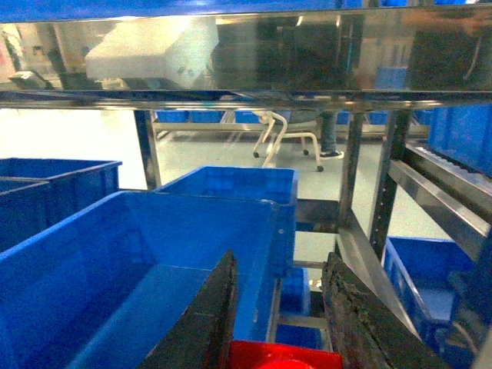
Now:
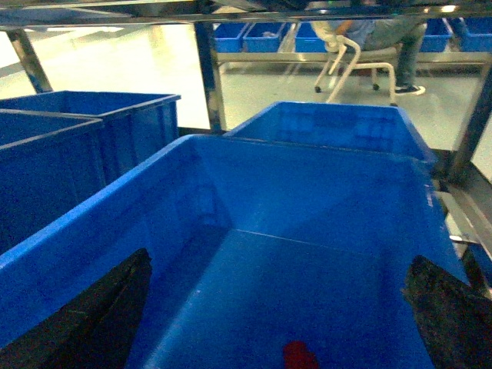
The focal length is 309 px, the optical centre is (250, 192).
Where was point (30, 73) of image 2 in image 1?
out of view
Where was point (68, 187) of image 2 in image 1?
[12, 240]
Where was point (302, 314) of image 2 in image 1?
hidden
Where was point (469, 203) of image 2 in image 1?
[350, 240]
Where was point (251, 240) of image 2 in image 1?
[170, 272]
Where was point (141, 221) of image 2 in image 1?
[78, 254]
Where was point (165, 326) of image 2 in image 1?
[93, 337]
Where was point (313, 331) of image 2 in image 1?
hidden
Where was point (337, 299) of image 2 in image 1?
hidden
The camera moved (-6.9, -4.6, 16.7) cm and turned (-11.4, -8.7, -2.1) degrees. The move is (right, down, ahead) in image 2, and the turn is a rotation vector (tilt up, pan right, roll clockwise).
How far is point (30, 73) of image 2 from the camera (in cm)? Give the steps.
Same point in image 1: out of view, so can't triangulate
Depth ≈ 101.6 cm
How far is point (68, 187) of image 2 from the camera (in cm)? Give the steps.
Same point in image 1: (12, 240)
Lens distortion: small
Without the rotation = (12, 240) rotated by (11.4, 8.7, 2.1) degrees = (81, 169)
Disparity in y = 169 − 187 = -18 px
Pixels from centre = 169 − 192 = -23 px
Depth = (focal length × move down − pixels from centre × move ahead) / disparity = (309 × (-4.6) − (-23) × 16.7) / (-18) = (-1421.4 − (-384.1)) / (-18) = -1037.3 / (-18) = 57.6 cm
